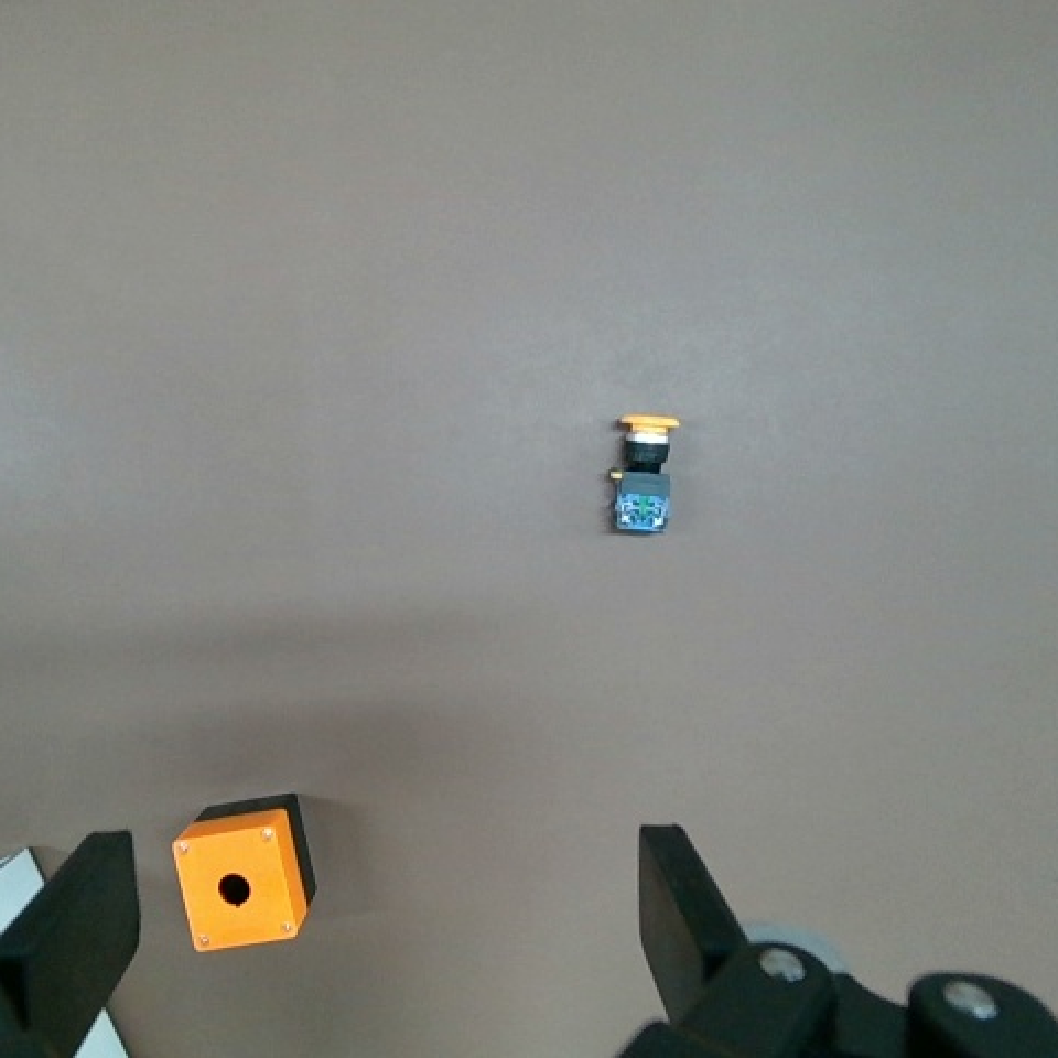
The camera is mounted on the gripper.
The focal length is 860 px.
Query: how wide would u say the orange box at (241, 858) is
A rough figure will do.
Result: ~9 cm
